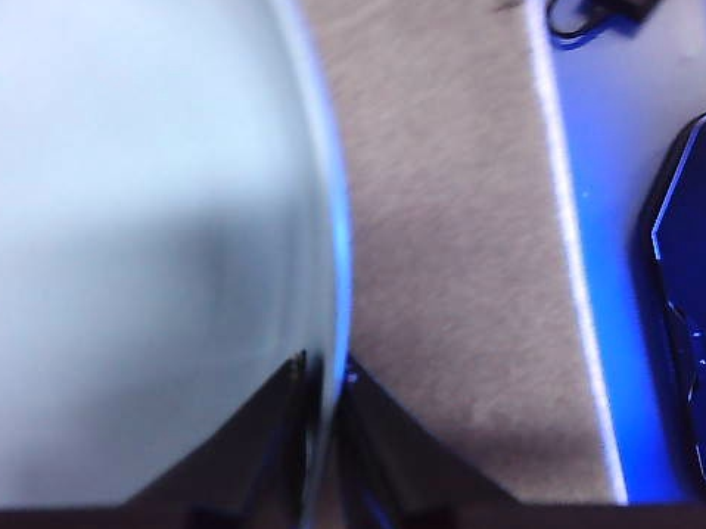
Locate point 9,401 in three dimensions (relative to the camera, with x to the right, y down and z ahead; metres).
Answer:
(-0.099, 0.040, 0.191)

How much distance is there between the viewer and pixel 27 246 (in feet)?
0.65

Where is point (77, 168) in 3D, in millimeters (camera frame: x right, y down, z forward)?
(-83, -29, 197)

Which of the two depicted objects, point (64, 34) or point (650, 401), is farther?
point (650, 401)

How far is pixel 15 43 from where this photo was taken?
196 millimetres

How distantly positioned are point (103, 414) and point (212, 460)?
11.0cm

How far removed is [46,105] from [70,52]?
1.8 cm

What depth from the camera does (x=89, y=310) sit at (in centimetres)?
19.4

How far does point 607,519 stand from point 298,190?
13.3cm

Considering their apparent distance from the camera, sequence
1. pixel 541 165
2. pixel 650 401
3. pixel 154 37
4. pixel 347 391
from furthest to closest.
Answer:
pixel 650 401 > pixel 541 165 > pixel 154 37 > pixel 347 391

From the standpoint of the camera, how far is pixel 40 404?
0.19 m

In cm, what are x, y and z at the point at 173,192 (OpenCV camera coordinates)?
(-5.2, -2.1, 19.1)

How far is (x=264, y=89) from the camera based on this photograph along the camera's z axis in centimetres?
18.0

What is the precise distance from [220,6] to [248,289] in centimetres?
7.7

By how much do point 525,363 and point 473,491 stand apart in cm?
13.7

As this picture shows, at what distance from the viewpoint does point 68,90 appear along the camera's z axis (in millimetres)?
196

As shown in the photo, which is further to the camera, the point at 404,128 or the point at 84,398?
the point at 404,128

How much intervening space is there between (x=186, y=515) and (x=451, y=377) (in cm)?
16.9

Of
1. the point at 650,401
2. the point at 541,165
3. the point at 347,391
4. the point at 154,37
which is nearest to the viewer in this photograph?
the point at 347,391

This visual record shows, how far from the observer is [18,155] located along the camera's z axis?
0.20 meters

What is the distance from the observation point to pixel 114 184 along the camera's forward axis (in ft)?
0.64

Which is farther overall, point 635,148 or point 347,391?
point 635,148

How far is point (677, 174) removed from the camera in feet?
2.86
